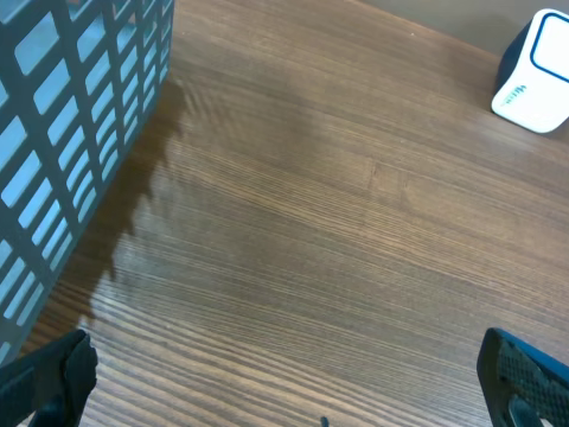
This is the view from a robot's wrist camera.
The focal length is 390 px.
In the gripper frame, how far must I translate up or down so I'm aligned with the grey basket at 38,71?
up: 5.6 centimetres
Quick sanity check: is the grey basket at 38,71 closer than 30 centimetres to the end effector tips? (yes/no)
yes
